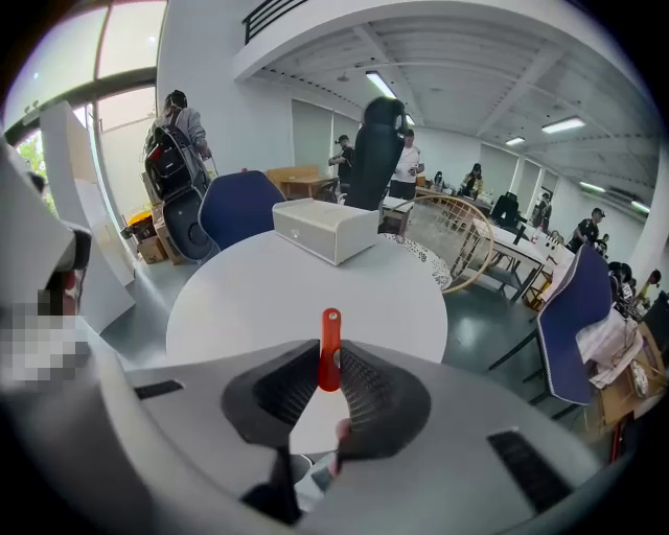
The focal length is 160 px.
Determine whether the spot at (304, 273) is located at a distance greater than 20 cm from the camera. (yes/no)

Yes

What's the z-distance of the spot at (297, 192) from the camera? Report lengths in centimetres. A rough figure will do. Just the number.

299

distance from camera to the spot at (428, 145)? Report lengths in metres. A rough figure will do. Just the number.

3.66

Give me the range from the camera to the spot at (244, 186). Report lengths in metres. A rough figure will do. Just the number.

0.70

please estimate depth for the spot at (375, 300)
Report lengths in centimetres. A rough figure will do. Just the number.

23

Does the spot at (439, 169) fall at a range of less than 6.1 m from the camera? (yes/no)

Yes

